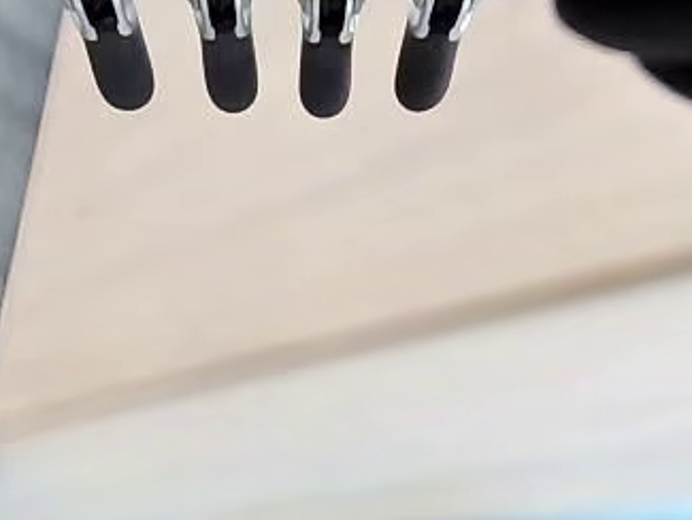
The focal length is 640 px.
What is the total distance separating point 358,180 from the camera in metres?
0.549

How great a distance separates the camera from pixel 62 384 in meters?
0.668

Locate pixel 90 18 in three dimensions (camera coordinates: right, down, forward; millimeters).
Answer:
(-57, -54, 139)

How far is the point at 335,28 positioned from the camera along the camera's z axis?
153 mm

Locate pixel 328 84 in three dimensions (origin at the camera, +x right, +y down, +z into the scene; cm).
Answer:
(-0.4, -4.7, 16.8)

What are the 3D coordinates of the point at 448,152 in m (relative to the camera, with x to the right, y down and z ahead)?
(0.080, -0.085, 0.509)

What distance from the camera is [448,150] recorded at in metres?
0.510

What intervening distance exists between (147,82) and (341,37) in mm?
52

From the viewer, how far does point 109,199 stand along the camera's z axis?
2.404 feet

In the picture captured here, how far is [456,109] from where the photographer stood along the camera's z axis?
1.698ft

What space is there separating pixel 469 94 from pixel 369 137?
3.60 inches

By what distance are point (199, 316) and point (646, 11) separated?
1.834ft

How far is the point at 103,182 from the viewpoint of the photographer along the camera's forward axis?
0.750 m

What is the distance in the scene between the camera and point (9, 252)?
0.803 metres

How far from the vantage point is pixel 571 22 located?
0.076 m
